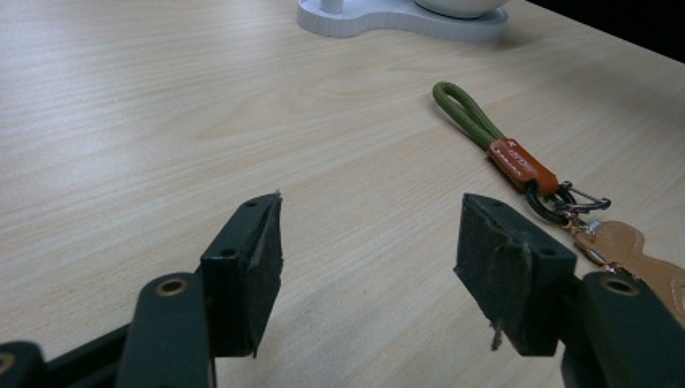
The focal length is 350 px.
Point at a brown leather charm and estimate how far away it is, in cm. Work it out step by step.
Pixel: (524, 170)
Opposite edges: (493, 143), (551, 195)
Size in the image = sqrt((551 - 493)^2 + (195 - 143)^2) = 78 px
Physical size: about 4.2 cm
Distance from the camera = focal length * physical size / size in the image = 350 * 4.2 / 78 = 18.8 cm
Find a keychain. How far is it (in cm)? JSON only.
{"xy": [609, 241], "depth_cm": 16.5}
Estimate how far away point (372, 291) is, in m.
0.133
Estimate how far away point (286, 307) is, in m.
0.123
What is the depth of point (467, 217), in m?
0.096
